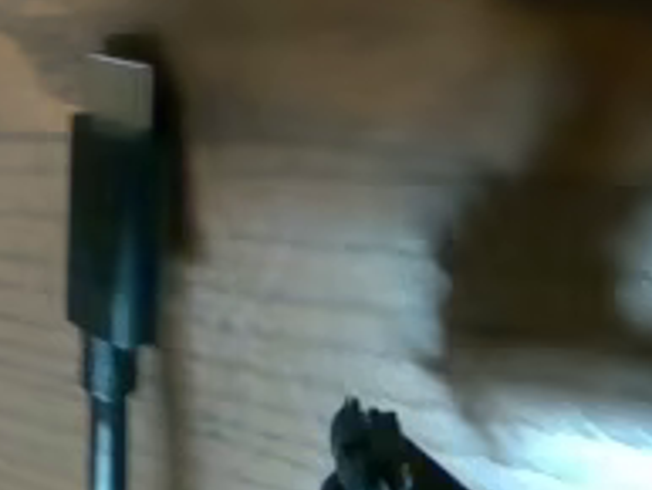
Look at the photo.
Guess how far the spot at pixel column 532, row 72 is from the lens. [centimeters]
about 9.2 cm
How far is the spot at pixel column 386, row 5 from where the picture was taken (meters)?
about 0.094 m
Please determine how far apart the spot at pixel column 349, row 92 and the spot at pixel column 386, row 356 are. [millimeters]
about 27 mm
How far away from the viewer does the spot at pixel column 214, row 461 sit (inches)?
about 5.1 in
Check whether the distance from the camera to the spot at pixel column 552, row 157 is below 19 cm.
yes
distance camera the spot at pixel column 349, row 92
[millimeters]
about 99 mm
